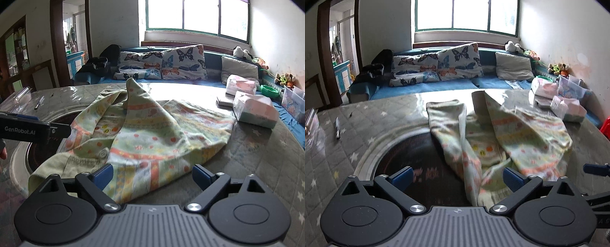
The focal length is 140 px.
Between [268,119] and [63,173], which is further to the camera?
[268,119]

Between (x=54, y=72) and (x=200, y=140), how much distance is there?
2.888 m

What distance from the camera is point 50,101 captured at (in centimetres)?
44.4

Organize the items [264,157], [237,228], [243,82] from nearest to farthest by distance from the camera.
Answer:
[237,228], [264,157], [243,82]

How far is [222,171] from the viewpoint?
200mm

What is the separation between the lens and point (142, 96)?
305mm

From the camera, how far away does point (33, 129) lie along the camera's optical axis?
108 mm

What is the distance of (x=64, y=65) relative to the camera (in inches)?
82.54

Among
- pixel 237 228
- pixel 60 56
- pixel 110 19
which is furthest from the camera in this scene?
pixel 60 56

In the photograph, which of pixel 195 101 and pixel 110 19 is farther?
pixel 110 19

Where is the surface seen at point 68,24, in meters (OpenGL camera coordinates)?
(-2.242, 2.867, -2.434)

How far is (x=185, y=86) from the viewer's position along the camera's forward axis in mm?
500

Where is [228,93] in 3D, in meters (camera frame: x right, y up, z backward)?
(0.280, 0.142, -0.456)

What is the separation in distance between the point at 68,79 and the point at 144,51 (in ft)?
5.462

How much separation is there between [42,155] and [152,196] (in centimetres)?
24.3

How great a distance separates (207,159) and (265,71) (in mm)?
2219

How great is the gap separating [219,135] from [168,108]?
0.427ft

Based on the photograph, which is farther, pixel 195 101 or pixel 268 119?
pixel 195 101

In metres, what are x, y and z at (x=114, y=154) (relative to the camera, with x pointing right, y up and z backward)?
(-0.055, -0.034, -0.202)

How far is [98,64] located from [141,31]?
101.7 centimetres

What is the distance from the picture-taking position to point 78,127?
0.783 ft

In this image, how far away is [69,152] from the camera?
204 millimetres

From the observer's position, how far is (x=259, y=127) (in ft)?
0.947
